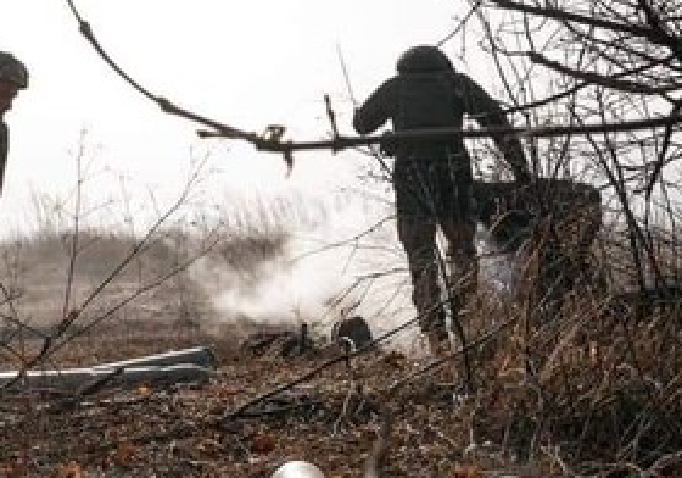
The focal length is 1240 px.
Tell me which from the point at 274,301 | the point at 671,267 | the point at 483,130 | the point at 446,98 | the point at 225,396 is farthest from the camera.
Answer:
the point at 274,301

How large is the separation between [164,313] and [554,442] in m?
9.10

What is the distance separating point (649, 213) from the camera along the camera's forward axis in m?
3.94

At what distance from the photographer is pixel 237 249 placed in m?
13.7

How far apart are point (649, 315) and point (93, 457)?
1889 millimetres

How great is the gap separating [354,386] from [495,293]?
632mm

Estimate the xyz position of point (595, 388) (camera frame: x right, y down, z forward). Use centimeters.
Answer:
(79, 46, 381)

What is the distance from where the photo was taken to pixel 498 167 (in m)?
4.98

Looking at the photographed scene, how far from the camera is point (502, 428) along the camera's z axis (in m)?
3.96

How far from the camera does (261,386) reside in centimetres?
520

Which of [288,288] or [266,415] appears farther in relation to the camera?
[288,288]

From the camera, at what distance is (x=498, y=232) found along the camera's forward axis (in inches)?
201

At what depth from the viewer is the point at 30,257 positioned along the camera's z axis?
1835 centimetres

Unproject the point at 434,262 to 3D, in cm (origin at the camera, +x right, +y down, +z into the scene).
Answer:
(37, 9, 486)

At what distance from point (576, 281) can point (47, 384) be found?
6.90 feet

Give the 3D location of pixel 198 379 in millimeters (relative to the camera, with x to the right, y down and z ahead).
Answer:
(-625, 618, 5610)

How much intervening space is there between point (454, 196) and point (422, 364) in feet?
3.09

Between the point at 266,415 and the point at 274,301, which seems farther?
the point at 274,301

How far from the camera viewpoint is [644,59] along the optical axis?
263 cm

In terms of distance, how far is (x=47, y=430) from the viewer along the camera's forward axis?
4.34 meters

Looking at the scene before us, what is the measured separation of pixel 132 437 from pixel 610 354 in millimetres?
1640

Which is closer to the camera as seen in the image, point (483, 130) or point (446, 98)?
point (483, 130)

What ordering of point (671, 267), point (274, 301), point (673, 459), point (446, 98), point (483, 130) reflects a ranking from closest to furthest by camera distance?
point (483, 130) → point (673, 459) → point (671, 267) → point (446, 98) → point (274, 301)
